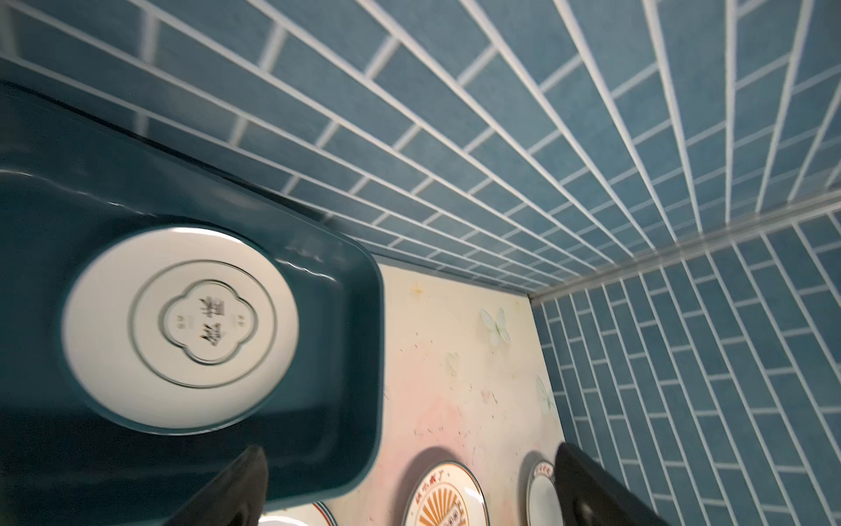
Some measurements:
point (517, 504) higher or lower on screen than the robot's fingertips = lower
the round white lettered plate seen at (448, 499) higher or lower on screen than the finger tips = lower
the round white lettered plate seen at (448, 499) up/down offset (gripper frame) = 37 cm down
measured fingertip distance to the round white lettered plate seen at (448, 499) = 42 cm
